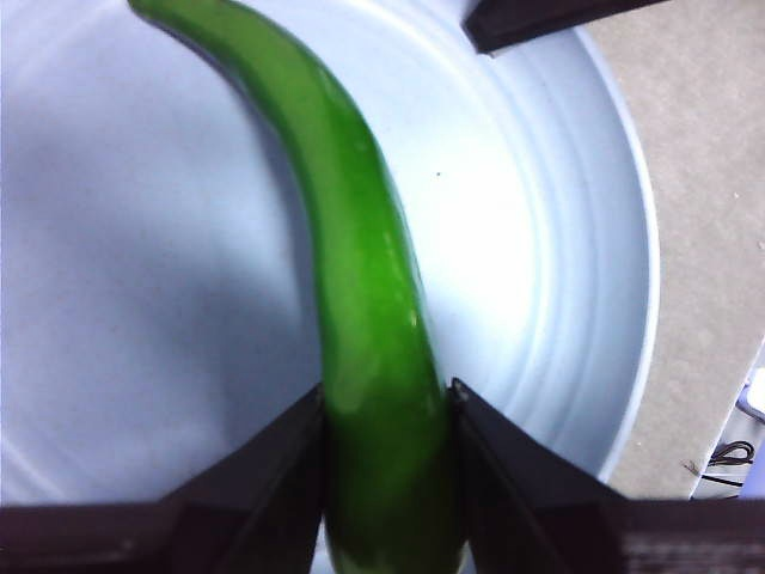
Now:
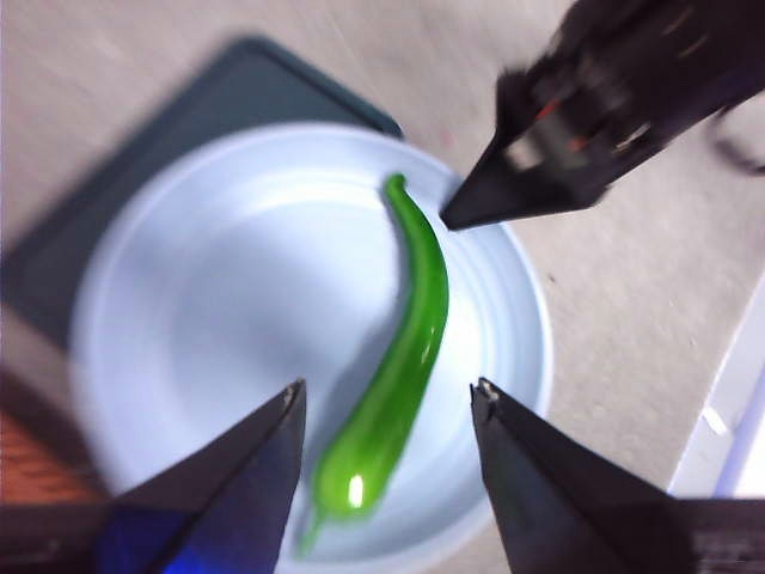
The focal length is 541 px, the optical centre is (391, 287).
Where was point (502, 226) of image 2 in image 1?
[544, 54]
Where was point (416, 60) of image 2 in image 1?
out of view
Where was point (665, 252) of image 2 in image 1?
[732, 128]
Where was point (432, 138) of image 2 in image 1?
out of view
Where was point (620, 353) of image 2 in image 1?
[671, 257]
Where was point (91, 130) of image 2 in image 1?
out of view
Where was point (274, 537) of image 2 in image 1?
on the gripper
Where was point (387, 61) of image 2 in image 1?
out of view
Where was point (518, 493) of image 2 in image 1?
on the gripper
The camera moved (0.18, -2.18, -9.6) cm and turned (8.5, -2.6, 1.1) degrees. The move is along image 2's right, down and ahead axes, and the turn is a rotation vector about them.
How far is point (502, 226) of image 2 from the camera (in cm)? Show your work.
Match in image 1: (544, 54)
Lens distortion: small
Corrected for the turn = (544, 54) rotated by (-8.5, 2.6, -1.1) degrees = (559, 139)
Parallax in y = 139 - 226 = -87 px
Pixels from centre = 139 - 287 = -148 px
Depth = (focal length * move down - pixels from centre * move ahead) / parallax = (541 * (-2.18) - (-148) * (-9.6)) / (-87) = (-1179.38 - 1420.8) / (-87) = -2600.18 / (-87) = 29.9 cm
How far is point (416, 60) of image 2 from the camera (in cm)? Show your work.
Match in image 1: out of view, so can't triangulate
Depth by eye ~ 44.4 cm
